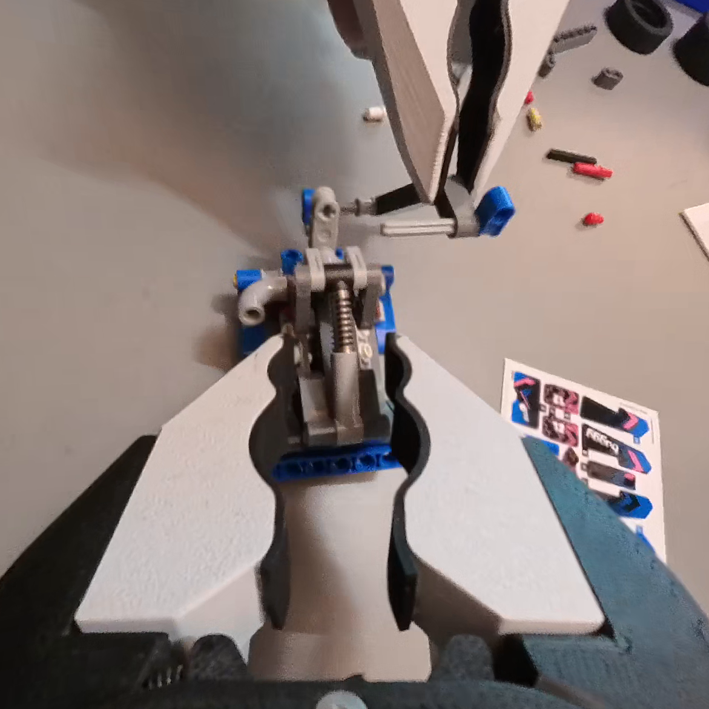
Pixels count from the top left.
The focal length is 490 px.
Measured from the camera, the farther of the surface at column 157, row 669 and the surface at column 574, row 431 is the surface at column 574, row 431.
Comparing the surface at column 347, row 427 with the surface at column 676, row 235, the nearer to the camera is the surface at column 347, row 427.
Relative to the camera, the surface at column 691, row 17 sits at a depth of 39.4 cm.
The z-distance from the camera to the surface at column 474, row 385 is 20.8 cm.
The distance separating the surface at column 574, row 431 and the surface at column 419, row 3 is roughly 17.1 cm.
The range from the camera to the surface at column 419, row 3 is 12.9 cm.
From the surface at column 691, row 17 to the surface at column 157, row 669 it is 52.5 cm.
